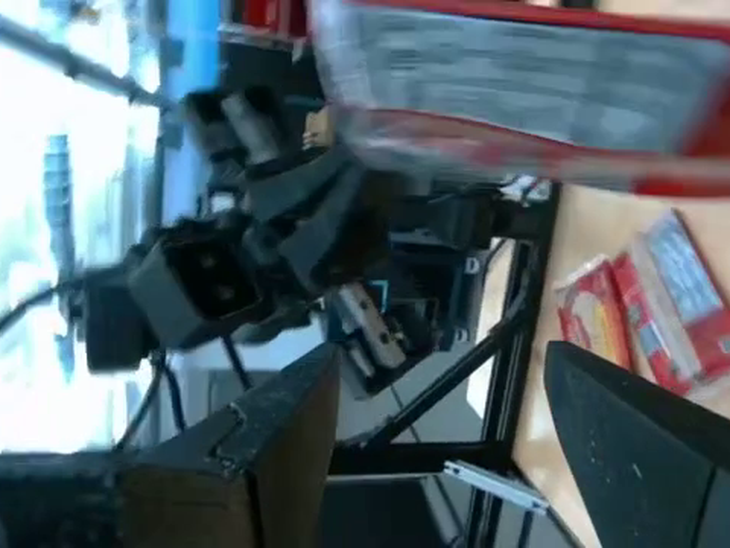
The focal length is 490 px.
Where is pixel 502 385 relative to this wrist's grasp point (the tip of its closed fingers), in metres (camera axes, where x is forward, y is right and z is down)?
(0.633, 0.194, 0.151)

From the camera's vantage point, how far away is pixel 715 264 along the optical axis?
411 mm

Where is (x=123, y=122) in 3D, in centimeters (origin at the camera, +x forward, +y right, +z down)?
(432.1, -205.3, -129.2)

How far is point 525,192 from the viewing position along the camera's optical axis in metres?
0.675

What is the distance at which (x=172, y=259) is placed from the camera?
0.745ft

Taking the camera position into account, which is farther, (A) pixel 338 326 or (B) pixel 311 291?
(A) pixel 338 326

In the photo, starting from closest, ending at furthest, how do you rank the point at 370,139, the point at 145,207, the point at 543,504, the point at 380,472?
1. the point at 370,139
2. the point at 543,504
3. the point at 380,472
4. the point at 145,207

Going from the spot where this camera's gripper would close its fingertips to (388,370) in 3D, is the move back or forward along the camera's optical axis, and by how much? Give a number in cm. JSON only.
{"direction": "forward", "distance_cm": 13.8}

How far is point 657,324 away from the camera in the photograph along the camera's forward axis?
0.456 metres

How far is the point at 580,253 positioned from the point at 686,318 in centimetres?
19.0

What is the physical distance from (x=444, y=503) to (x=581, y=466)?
3414 mm

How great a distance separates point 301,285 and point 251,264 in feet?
0.109

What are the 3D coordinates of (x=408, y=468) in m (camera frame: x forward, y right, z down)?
(0.706, 0.063, 0.280)

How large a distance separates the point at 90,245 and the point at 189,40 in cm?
192.3

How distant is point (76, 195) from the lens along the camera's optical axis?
3.864 metres

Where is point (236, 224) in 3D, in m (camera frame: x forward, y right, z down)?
(0.247, -0.063, -0.024)

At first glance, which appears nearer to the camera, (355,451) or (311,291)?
(311,291)

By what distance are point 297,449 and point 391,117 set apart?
0.370 feet

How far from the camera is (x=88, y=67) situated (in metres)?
2.978

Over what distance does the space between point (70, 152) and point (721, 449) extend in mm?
4393

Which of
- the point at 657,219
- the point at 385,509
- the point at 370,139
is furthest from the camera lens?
the point at 385,509

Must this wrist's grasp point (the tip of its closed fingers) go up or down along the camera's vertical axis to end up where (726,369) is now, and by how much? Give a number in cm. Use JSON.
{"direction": "down", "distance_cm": 5.8}

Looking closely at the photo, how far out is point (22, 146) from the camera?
3323 mm

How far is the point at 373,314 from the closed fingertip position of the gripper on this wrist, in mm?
142

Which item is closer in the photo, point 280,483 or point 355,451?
point 280,483

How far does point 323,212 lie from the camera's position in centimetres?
21.8

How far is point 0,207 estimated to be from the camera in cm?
325.4
